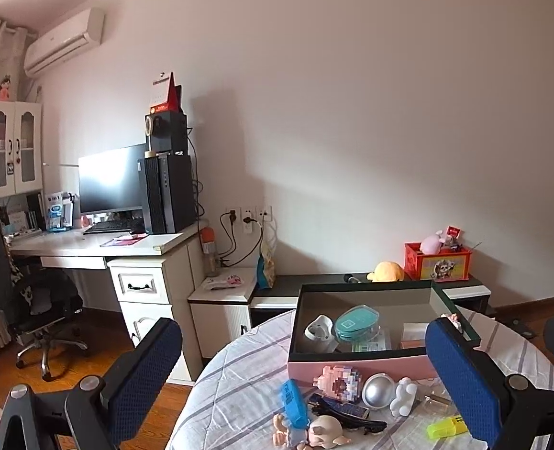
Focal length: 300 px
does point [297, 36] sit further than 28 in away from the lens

Yes

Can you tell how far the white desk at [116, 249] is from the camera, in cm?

115.4 cm

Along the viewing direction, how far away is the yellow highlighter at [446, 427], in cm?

23.2 cm

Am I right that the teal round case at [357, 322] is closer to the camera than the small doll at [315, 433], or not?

No

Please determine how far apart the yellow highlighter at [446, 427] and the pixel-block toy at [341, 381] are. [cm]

14.9 cm

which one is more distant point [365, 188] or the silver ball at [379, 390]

Point [365, 188]

